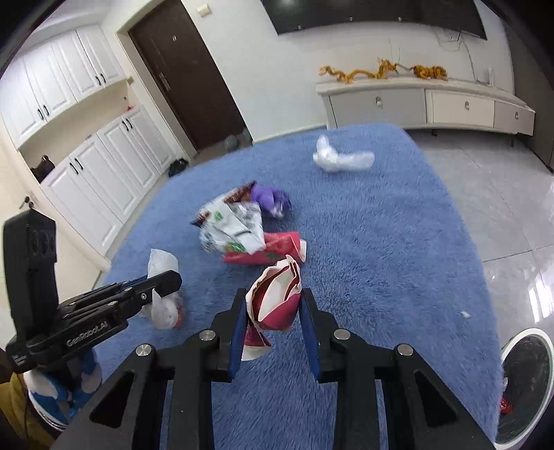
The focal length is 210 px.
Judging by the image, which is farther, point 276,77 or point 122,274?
point 276,77

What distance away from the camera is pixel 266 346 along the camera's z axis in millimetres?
109

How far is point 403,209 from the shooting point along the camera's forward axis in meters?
0.195

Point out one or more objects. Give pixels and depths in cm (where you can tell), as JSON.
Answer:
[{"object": "trash bin", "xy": [526, 388]}, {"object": "red snack wrapper", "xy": [277, 301], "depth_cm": 10.0}, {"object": "blue rug", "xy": [381, 242], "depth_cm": 18.3}]

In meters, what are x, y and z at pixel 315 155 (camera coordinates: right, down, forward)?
(0.060, -0.120, 0.281)

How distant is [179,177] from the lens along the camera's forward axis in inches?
20.34

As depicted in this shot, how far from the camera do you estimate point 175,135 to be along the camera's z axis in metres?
2.028

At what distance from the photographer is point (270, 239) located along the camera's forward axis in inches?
7.49

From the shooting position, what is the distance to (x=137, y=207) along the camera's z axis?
68.57 inches

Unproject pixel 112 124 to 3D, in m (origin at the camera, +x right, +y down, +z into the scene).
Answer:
(-1.533, -1.111, 1.359)

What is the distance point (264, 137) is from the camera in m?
1.528

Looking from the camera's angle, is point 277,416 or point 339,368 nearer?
point 339,368

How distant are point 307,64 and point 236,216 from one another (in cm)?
138.1

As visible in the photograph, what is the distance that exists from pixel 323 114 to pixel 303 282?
1.452 m

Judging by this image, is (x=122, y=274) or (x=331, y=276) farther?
(x=122, y=274)

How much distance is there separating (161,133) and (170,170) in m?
0.478

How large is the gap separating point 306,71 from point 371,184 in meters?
1.302

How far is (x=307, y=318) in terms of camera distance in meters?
0.092
